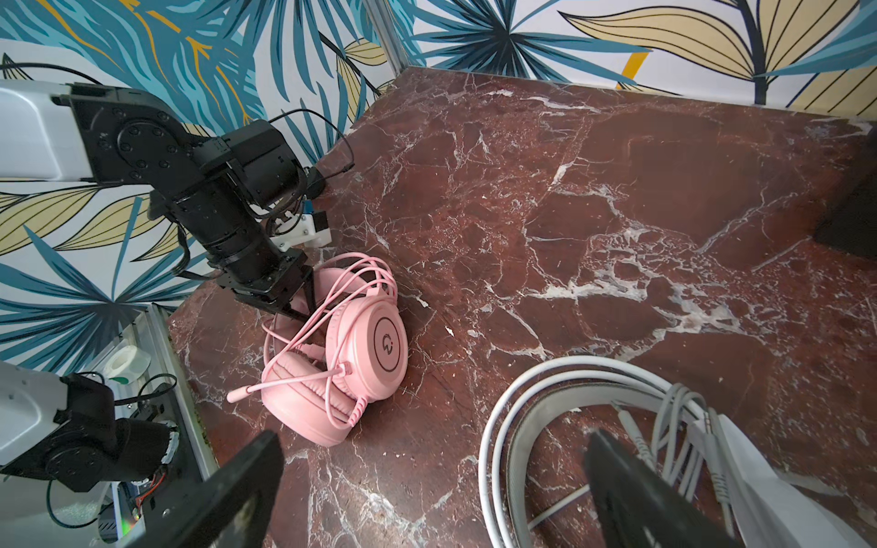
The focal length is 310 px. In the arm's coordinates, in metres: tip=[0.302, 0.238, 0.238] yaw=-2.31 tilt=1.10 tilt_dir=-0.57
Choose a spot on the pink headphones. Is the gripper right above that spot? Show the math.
Pink headphones: pixel (318, 402)
Where the gripper would land: (503, 473)
Gap right in the image ~ -0.157 m
Gap up in the image ~ 0.053 m
Image right, in the arm's axes = (cos(yaw), sin(yaw)) = (cos(-2.31), sin(-2.31)) = (-0.674, -0.739)
Image up, in the arm's axes = (-sin(yaw), cos(yaw)) = (0.739, -0.674)
Move = gap right * image right + gap up * image up = -0.157 * (-0.674, -0.739) + 0.053 * (0.739, -0.674) = (0.145, 0.080) m
Target = tip + move = (0.302, 0.238) + (0.145, 0.080) = (0.447, 0.318) m
Distance to move = sqrt(0.145**2 + 0.080**2) = 0.166 m
Lined up (within 0.02 m)? 0.166 >= 0.02, so no
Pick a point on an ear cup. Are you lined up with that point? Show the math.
Ear cup: pixel (372, 349)
Where the gripper would land: (503, 473)
Gap right in the image ~ -0.109 m
Gap up in the image ~ 0.098 m
Image right, in the arm's axes = (cos(yaw), sin(yaw)) = (cos(-2.31), sin(-2.31)) = (-0.674, -0.739)
Image up, in the arm's axes = (-sin(yaw), cos(yaw)) = (0.739, -0.674)
Move = gap right * image right + gap up * image up = -0.109 * (-0.674, -0.739) + 0.098 * (0.739, -0.674) = (0.146, 0.014) m
Target = tip + move = (0.302, 0.238) + (0.146, 0.014) = (0.448, 0.252) m
Distance to move = sqrt(0.146**2 + 0.014**2) = 0.147 m
Lined up (within 0.02 m)? 0.147 >= 0.02, so no
